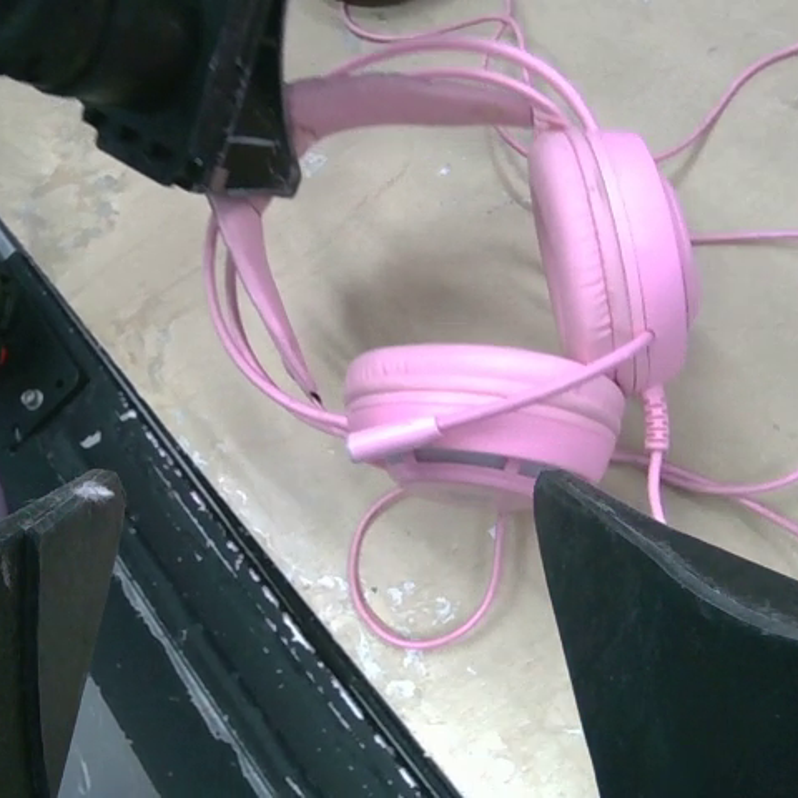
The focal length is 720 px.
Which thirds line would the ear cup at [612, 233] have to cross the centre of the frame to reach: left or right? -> left
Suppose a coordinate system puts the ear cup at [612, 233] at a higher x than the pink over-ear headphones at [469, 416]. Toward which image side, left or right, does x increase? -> right
